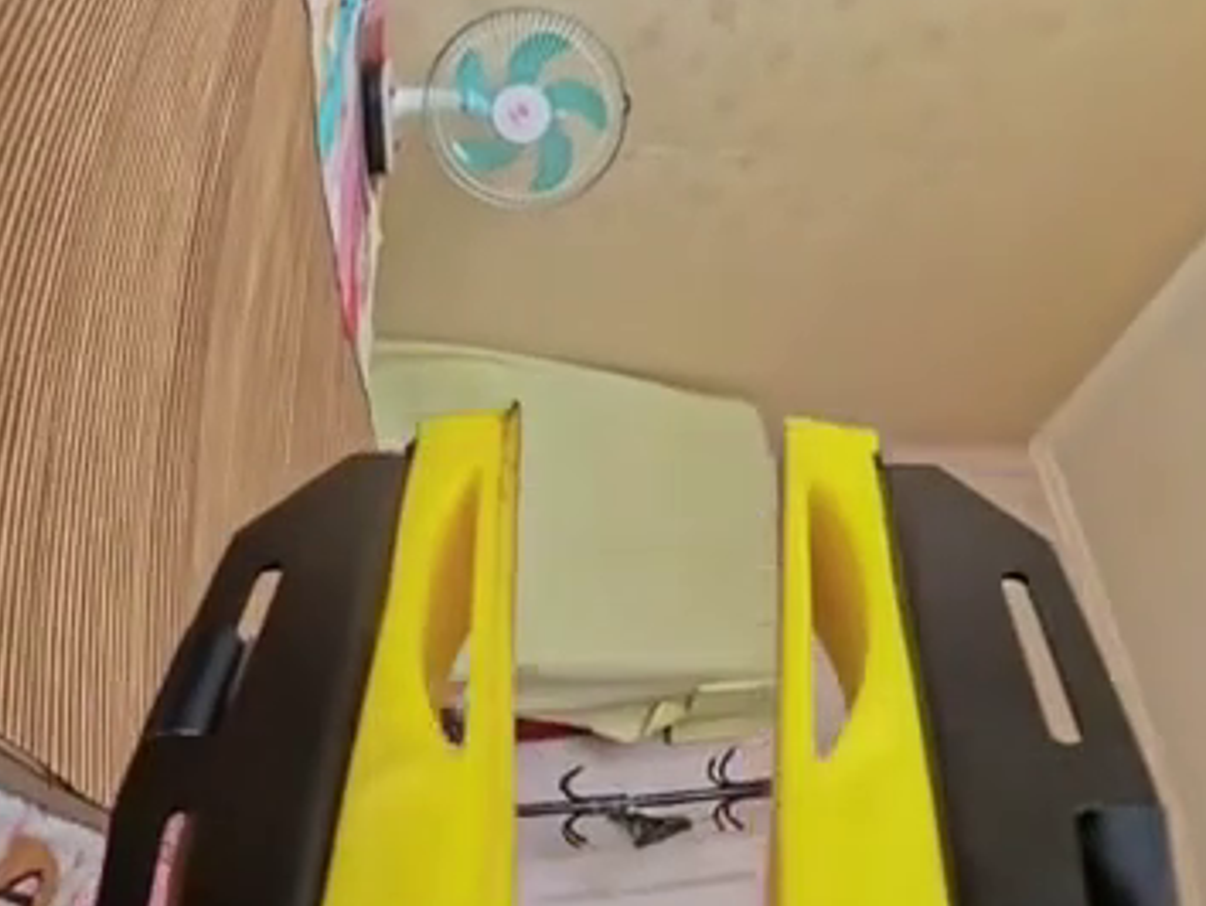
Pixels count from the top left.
The real-world width of the wall fan @ (529, 107) is close to 38 cm.
From the viewpoint of this photo, the wall fan @ (529, 107) is 173 cm away.
